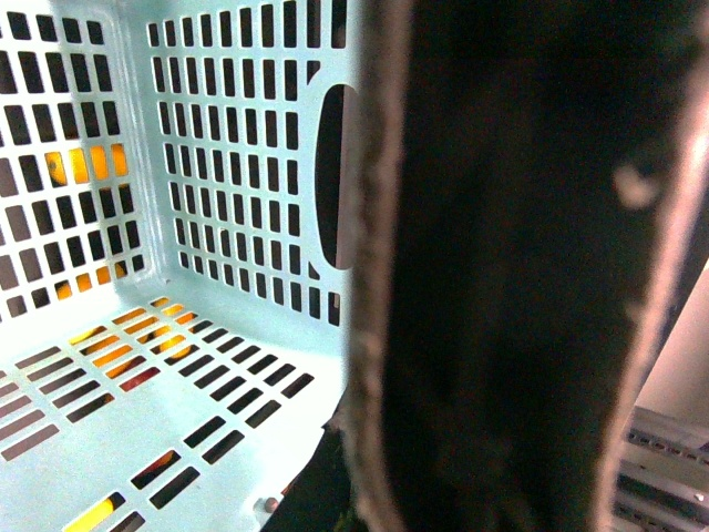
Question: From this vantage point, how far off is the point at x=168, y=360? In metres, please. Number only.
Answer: 0.270

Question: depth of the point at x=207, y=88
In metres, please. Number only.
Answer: 0.267

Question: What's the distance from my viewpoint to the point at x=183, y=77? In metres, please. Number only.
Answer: 0.270

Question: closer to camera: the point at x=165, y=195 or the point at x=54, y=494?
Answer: point at x=54, y=494

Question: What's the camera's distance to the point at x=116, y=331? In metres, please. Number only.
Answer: 0.292

